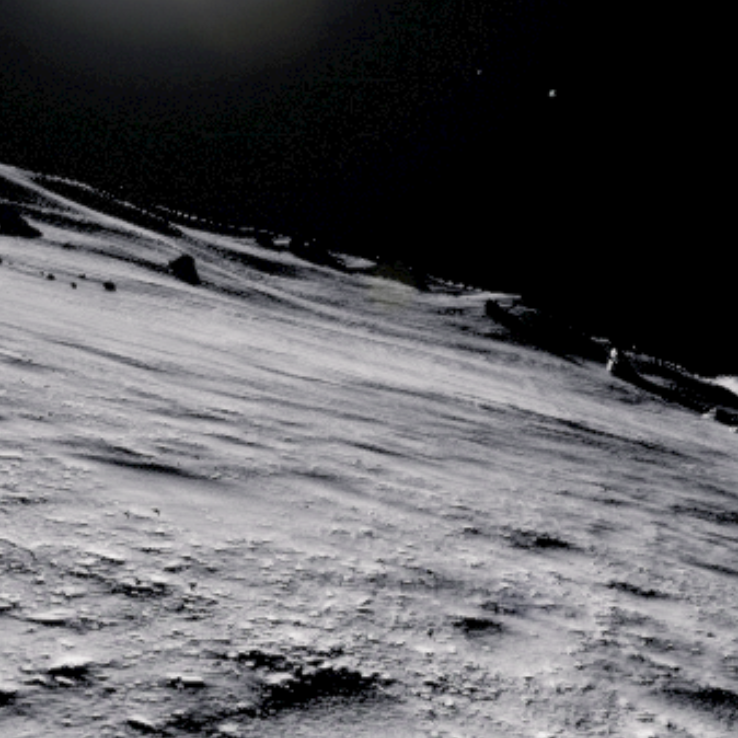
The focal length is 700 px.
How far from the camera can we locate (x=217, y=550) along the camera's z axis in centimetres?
391

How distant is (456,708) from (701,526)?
849 cm

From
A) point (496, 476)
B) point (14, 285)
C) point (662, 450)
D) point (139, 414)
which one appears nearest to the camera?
point (139, 414)

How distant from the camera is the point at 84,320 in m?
15.3

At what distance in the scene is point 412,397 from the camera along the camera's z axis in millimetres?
17413

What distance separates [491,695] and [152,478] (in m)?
3.04

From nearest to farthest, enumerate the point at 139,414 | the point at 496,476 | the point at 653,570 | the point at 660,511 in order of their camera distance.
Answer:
the point at 653,570 < the point at 139,414 < the point at 496,476 < the point at 660,511

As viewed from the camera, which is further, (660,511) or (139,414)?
(660,511)

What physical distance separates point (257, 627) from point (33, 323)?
36.2 feet

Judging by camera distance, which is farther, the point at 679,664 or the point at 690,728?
the point at 679,664

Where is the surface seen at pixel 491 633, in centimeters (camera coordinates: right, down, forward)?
(67, 145, 363)

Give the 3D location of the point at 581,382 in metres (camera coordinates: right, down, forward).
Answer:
(18.57, 1.39, 58.83)

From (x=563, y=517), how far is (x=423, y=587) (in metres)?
4.04

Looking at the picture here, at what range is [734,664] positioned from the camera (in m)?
4.11

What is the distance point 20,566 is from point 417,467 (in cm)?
574

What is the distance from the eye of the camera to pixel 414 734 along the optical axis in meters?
2.45

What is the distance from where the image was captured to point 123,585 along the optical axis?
10.4 feet

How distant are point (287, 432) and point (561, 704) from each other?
5.91 m

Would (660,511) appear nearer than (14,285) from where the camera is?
Yes

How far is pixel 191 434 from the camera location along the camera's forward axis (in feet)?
23.0

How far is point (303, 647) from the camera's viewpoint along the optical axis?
9.71ft

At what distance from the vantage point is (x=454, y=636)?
348cm

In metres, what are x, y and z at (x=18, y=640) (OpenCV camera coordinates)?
(-1.19, 0.95, 2.51)
